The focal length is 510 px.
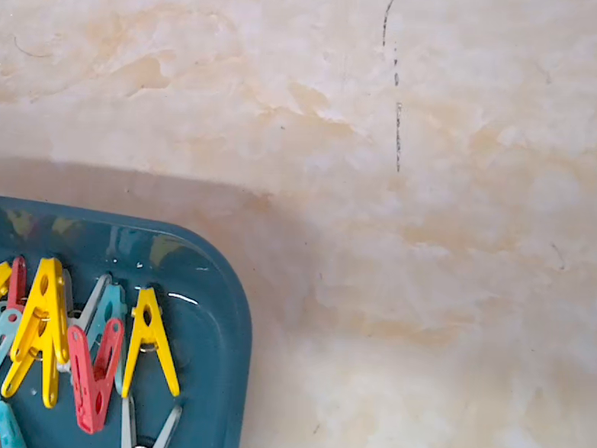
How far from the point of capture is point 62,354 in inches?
9.91

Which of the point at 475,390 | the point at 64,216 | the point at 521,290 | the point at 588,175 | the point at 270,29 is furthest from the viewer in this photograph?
the point at 270,29

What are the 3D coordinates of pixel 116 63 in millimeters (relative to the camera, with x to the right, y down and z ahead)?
(-128, -107, 347)

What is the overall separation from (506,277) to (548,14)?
0.523ft

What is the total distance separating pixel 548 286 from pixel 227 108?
7.68 inches

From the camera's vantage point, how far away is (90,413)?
242mm

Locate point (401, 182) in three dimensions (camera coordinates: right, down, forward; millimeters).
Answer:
(52, -21, 322)

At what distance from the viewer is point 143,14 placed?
1.192ft

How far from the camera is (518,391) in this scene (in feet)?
0.932

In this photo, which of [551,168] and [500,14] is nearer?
[551,168]

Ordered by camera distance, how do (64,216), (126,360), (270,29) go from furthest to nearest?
(270,29)
(126,360)
(64,216)

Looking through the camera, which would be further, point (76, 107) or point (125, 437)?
point (76, 107)

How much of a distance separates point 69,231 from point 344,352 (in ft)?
0.511

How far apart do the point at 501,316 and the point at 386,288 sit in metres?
0.054

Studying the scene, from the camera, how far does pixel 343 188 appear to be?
319 millimetres

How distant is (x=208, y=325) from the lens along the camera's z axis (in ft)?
0.914

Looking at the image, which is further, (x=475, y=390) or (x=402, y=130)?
(x=402, y=130)

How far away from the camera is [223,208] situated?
0.310 meters

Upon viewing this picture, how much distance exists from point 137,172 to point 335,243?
5.02 inches

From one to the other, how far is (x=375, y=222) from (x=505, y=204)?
66 millimetres

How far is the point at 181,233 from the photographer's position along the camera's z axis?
0.771 feet

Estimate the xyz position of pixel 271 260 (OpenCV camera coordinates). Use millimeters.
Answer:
(-18, 20, 299)

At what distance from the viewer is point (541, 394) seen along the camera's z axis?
0.285 meters
